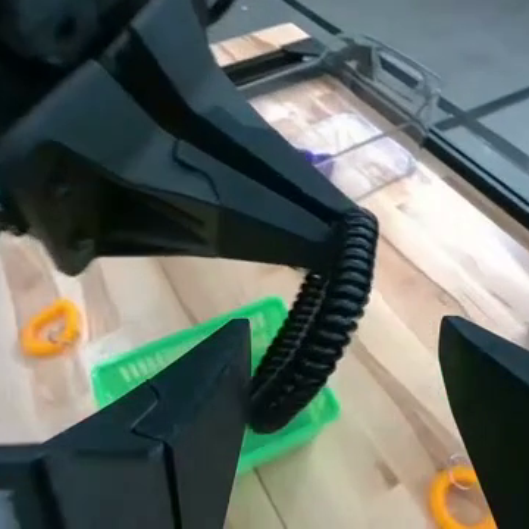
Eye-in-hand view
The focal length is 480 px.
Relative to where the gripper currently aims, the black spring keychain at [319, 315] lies 0.3 in left and 0.3 in up.
